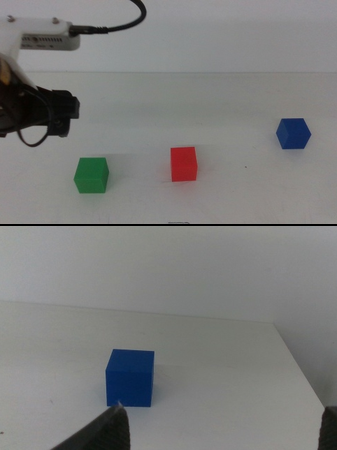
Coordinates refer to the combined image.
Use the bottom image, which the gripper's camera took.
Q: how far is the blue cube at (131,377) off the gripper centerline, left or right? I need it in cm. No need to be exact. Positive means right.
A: -10
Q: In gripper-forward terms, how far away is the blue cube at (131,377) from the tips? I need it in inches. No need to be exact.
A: 9
